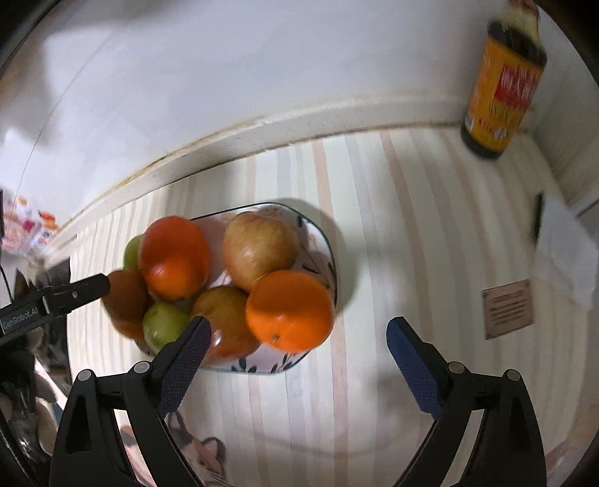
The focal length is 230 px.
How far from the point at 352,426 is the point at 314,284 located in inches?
5.87

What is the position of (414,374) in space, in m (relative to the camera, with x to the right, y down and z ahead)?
(0.047, 0.048, 0.076)

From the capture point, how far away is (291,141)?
26.4 cm

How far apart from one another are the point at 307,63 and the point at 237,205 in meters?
0.177

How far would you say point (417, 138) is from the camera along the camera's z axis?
22.5 centimetres

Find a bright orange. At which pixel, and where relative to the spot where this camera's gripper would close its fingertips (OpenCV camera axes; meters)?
[290,309], offset (-0.006, -0.003, 0.012)

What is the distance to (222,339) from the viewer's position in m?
0.161

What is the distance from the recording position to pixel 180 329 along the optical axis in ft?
0.608

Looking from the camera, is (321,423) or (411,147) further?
(411,147)

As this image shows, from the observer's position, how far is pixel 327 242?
192mm

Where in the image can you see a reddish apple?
[260,249]

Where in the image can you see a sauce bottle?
(501,86)

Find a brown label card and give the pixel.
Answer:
[507,309]

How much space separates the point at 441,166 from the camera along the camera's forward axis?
211mm

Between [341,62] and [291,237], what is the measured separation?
181 millimetres

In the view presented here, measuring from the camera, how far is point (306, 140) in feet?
0.864

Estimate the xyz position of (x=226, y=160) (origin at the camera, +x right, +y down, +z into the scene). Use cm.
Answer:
(-9.7, -12.8, 28.8)

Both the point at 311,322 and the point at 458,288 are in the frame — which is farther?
the point at 458,288

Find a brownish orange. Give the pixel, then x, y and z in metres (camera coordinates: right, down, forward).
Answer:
(129, 329), at (-0.185, 0.082, 0.196)

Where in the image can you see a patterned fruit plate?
[322,240]

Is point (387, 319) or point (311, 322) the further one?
point (387, 319)

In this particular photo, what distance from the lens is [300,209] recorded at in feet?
0.788

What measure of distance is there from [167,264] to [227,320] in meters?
0.077
